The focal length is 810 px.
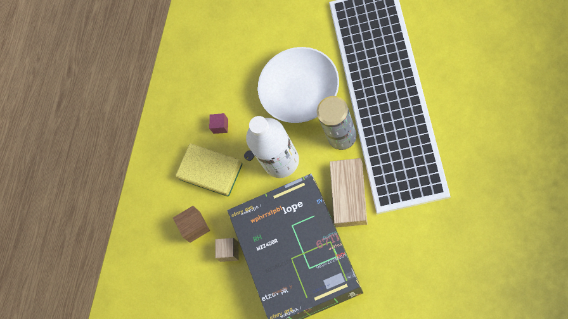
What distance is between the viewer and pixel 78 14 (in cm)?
253.2

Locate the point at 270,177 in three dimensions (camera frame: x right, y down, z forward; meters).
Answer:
(-0.025, 0.033, 1.478)

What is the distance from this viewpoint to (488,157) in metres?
1.408

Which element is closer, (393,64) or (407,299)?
(407,299)

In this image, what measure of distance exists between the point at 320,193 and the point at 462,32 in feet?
1.342

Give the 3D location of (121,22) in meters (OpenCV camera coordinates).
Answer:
(-0.503, -0.424, 2.490)

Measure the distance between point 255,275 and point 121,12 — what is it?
54.79 inches

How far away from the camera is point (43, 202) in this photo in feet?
7.683

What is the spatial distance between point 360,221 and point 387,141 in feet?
0.517

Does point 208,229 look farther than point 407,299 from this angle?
Yes

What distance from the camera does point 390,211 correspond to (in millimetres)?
1408

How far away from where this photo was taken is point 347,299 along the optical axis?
1.372 meters

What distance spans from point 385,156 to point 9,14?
1636 mm

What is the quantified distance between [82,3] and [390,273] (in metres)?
1.582

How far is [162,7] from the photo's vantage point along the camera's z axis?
8.128 feet

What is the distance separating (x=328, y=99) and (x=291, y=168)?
0.532 ft

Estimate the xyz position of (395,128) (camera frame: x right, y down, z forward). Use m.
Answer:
(0.200, -0.056, 1.446)

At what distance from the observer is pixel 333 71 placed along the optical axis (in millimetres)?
1486

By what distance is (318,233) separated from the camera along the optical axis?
4.471ft

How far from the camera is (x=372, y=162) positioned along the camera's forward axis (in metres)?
1.430
